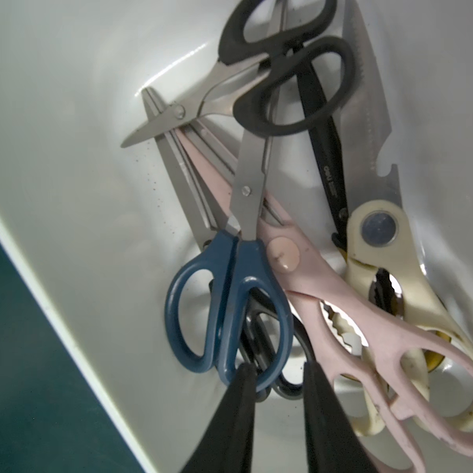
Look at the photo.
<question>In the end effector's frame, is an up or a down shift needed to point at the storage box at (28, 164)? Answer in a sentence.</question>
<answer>To aim directly at the storage box at (28, 164), the end effector must shift, in its own frame, up.</answer>
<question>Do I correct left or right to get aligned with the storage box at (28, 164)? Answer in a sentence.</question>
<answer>In this image, the storage box at (28, 164) sits on the gripper's left.</answer>
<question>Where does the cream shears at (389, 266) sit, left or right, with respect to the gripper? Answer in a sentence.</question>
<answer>The side of the gripper that the cream shears at (389, 266) is on is the right.</answer>
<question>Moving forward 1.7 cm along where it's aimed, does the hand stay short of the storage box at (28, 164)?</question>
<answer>Yes</answer>
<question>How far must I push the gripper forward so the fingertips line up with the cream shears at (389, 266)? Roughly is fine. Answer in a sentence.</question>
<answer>The forward distance from the fingertips along the tool axis to the cream shears at (389, 266) is 4 cm.</answer>
